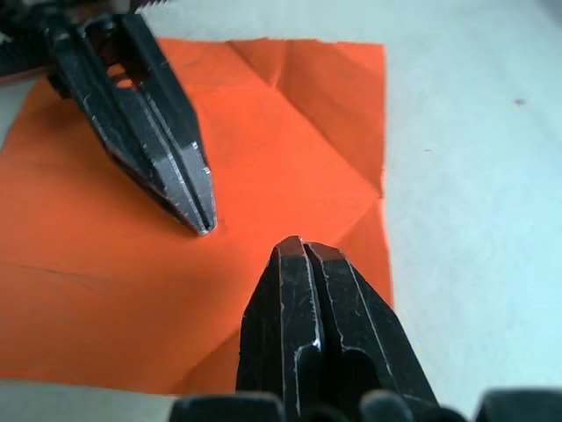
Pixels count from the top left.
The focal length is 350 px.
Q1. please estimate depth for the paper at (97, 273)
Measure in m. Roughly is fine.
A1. Approximately 0.11 metres

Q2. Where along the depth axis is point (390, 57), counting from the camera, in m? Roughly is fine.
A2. Approximately 0.18 metres

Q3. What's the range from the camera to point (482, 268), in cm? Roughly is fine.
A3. Approximately 13 centimetres

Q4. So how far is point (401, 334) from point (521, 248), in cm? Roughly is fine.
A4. Approximately 11 centimetres

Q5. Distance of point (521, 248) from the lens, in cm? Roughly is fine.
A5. Approximately 14 centimetres

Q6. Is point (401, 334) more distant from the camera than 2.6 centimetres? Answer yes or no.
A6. Yes

